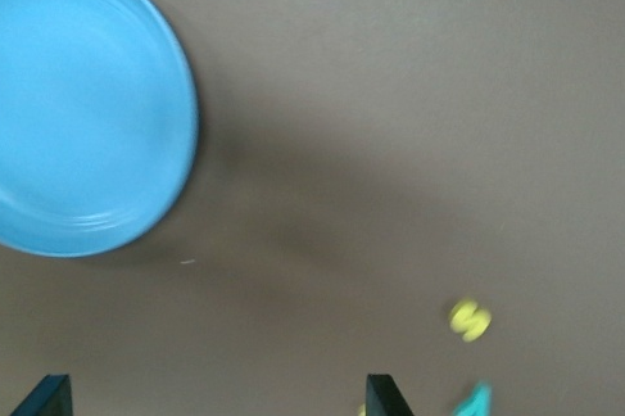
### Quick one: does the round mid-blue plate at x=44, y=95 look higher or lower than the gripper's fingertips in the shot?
higher

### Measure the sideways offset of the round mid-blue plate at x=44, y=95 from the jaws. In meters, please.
0.129 to the left

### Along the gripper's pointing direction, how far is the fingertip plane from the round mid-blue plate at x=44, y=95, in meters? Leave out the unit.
0.179

